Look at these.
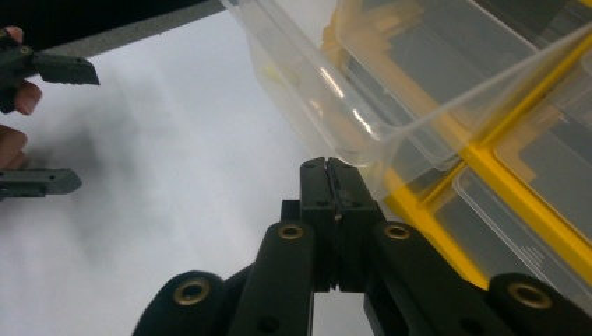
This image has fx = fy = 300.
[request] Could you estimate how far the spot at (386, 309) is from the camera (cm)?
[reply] Roughly 6.8cm
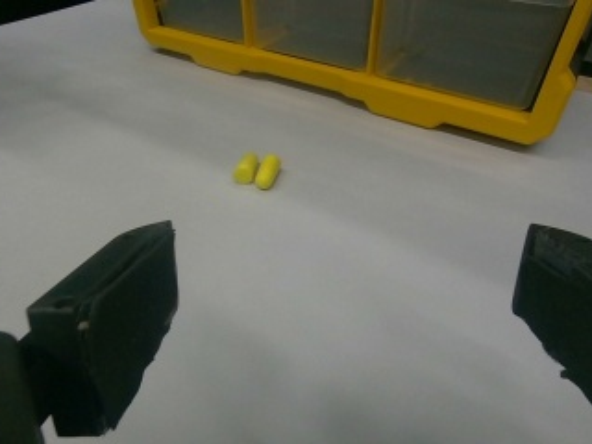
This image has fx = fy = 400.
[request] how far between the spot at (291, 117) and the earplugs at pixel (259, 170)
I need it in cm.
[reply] Roughly 8.7cm
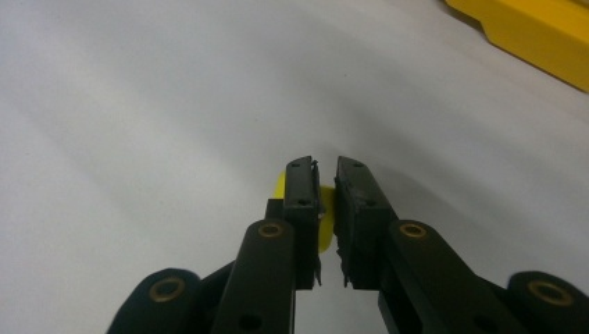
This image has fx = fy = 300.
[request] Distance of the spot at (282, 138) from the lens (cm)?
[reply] Roughly 14.8cm
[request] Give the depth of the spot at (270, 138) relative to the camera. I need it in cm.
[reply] Roughly 14.8cm
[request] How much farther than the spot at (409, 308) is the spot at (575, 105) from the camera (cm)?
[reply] Roughly 7.0cm
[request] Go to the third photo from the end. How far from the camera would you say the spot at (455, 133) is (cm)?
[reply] Roughly 12.9cm
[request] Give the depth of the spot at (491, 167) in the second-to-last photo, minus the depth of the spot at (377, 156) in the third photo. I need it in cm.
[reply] 12.4cm
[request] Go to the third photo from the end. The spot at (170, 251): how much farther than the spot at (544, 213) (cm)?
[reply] Roughly 11.0cm
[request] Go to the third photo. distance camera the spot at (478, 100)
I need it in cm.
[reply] Roughly 14.0cm
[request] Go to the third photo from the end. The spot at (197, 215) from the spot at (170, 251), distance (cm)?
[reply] Roughly 3.8cm
